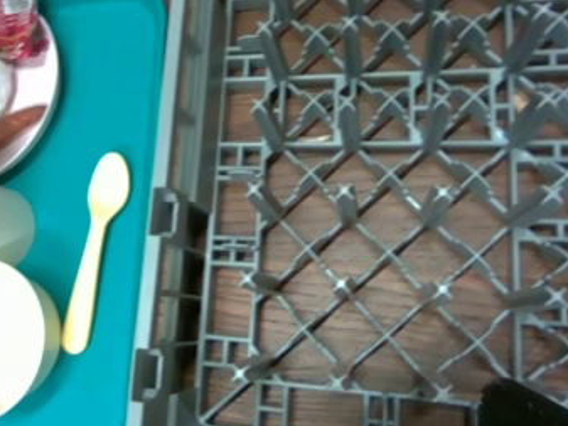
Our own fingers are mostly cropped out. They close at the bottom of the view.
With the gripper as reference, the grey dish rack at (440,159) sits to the right.
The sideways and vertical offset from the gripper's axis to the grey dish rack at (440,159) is 152 mm right and 54 mm down.
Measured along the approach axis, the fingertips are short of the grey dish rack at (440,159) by 283 mm.
